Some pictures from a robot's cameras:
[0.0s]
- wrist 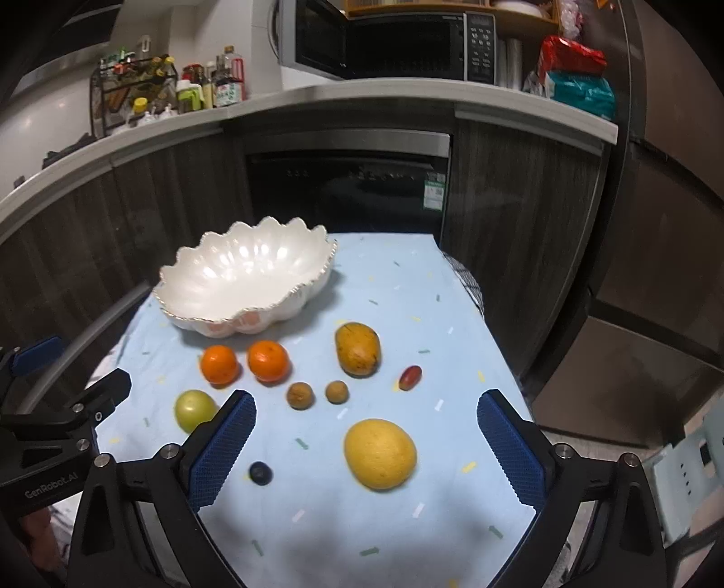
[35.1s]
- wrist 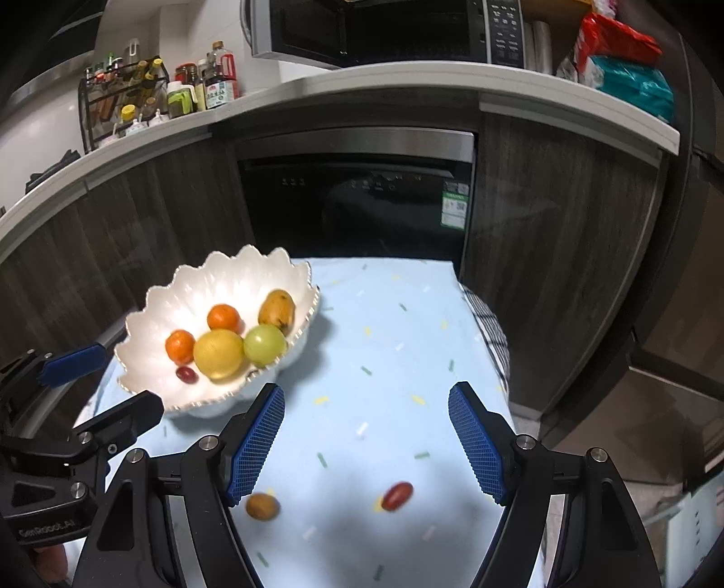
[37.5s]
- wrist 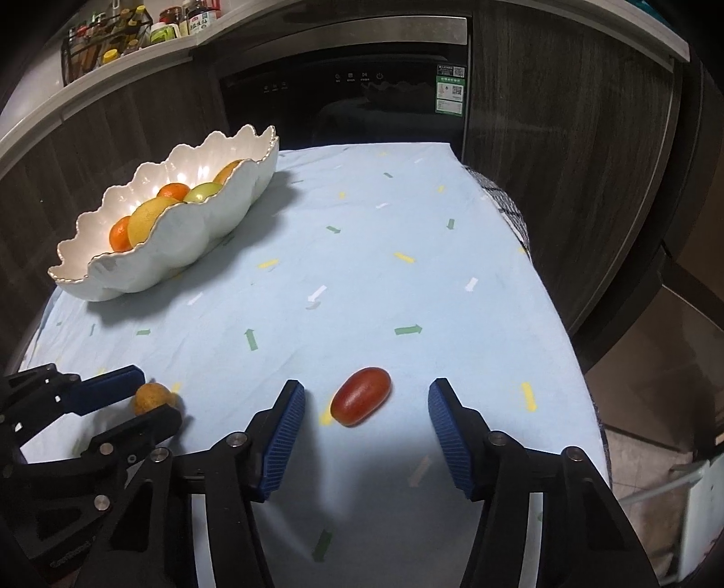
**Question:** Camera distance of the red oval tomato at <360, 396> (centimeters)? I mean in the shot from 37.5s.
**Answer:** 11.2

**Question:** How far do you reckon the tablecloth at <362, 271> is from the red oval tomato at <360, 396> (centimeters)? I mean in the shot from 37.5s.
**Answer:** 9.1

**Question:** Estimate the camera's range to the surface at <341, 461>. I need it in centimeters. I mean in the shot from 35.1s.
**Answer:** 22.3

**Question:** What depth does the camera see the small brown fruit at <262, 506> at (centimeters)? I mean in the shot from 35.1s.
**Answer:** 17.1

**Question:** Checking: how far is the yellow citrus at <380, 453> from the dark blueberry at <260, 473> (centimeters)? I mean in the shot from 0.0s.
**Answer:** 10.8

